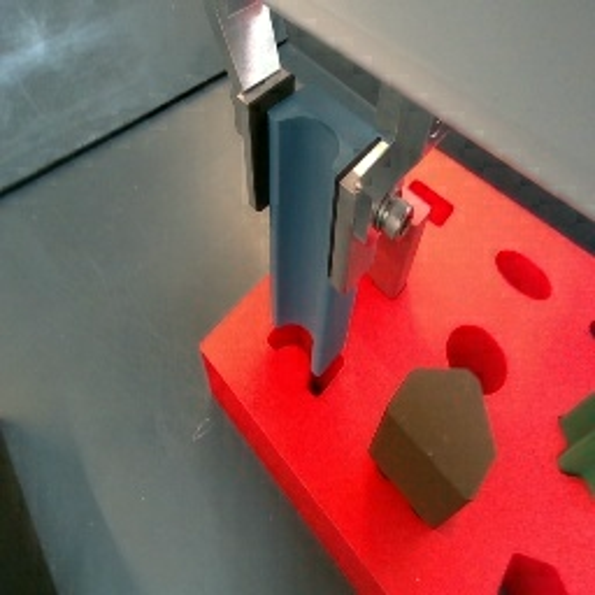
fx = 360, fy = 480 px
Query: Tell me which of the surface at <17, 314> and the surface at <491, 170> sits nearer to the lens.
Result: the surface at <17, 314>
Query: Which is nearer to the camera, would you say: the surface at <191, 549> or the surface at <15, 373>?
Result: the surface at <191, 549>
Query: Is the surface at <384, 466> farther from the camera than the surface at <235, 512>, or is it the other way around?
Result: the surface at <235, 512>
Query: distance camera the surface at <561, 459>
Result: 188 mm
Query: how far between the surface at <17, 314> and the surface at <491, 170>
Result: 424 mm
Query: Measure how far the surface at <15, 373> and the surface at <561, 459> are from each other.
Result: 348 mm
